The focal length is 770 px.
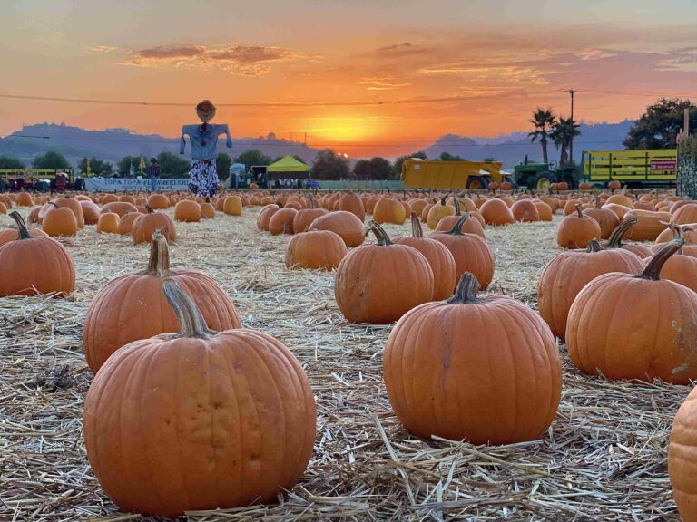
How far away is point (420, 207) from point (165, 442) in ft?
51.3

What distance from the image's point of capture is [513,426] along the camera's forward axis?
3.05 meters

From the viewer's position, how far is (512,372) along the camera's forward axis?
3059 mm

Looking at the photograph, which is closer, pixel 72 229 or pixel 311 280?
pixel 311 280

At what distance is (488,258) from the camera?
6641 millimetres

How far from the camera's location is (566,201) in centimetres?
2038

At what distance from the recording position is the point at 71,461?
9.37ft

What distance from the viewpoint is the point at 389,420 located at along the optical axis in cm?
335

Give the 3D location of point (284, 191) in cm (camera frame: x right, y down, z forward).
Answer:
(-303, -329, 3638)

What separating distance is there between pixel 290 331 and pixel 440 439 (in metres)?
2.32

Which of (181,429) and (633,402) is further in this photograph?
(633,402)

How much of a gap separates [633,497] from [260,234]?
11.4 meters

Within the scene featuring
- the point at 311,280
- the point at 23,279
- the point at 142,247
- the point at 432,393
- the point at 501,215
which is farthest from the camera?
the point at 501,215

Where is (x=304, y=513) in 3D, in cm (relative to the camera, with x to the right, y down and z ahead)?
(-13, 77, 234)

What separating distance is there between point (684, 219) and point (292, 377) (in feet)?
29.7

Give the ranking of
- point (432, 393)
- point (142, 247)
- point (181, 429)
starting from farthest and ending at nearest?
point (142, 247)
point (432, 393)
point (181, 429)

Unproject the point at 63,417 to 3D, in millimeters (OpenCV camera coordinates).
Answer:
(-1271, 699, 3426)

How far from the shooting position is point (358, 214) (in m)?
15.4

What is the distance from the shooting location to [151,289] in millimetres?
3760

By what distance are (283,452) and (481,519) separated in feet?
2.13

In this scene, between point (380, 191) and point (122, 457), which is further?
point (380, 191)

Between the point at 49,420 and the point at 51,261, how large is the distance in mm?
3276

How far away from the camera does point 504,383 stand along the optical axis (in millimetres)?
3049
